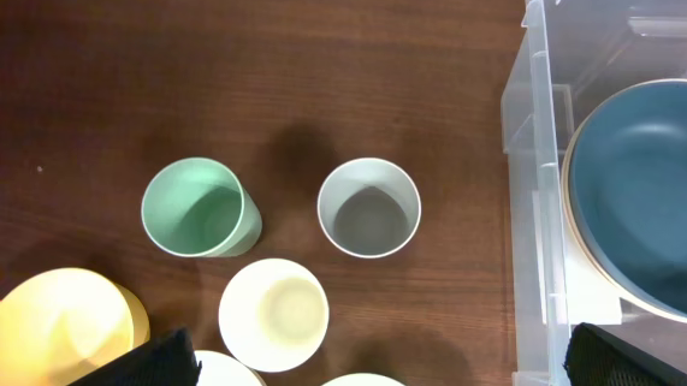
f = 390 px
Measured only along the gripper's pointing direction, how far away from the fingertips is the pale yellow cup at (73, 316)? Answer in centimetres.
19.7
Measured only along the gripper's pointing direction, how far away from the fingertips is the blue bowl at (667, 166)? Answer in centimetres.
26.5
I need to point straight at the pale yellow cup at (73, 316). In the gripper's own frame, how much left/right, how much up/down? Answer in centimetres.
27.9 to the left / 16.7 down
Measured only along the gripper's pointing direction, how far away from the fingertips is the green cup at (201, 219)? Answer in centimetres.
25.0
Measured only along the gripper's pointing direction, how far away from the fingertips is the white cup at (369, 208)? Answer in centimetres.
26.6
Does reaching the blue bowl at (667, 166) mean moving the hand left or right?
right
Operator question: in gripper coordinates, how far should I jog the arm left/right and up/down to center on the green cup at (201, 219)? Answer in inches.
6.8 to the left / 3.8 down
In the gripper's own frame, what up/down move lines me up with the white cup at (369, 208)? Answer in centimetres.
9.3 down
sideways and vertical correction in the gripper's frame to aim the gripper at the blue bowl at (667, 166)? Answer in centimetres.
25.8 to the right / 4.9 down
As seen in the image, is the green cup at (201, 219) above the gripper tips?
yes
